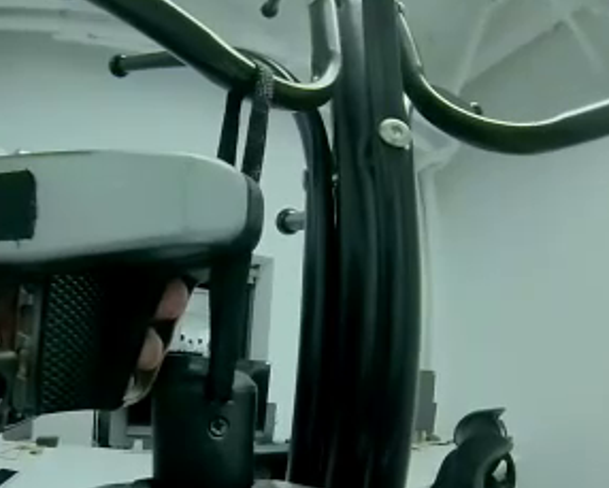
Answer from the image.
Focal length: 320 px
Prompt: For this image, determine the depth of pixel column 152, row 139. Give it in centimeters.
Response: ~171.8 centimeters

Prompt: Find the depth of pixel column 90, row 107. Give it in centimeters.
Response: ~157.5 centimeters

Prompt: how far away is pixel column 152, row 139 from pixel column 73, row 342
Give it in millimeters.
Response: ~1908 millimeters

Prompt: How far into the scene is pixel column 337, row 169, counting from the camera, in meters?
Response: ~0.136 meters

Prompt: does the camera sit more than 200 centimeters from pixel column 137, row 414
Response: no

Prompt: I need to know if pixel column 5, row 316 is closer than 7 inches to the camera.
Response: yes

